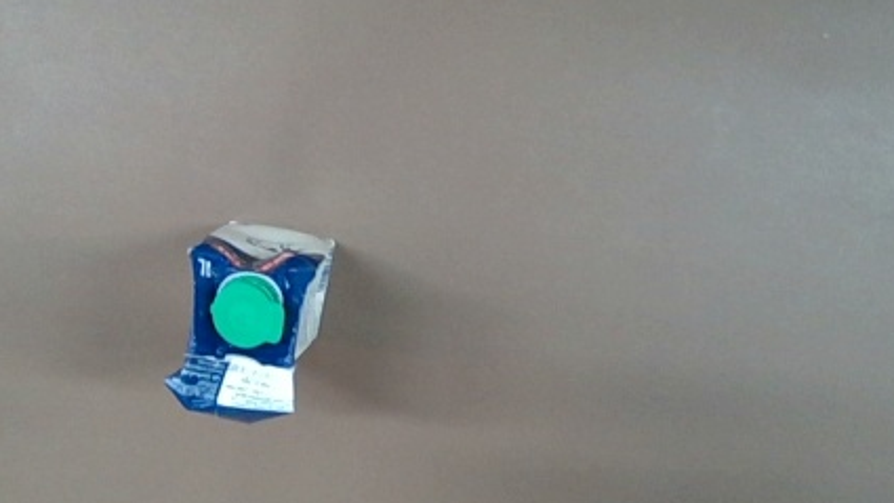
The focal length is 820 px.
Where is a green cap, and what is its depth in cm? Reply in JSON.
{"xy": [245, 310], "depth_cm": 36.7}
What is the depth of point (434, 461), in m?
0.576
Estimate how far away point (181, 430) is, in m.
0.579
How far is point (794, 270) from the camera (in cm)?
55.6
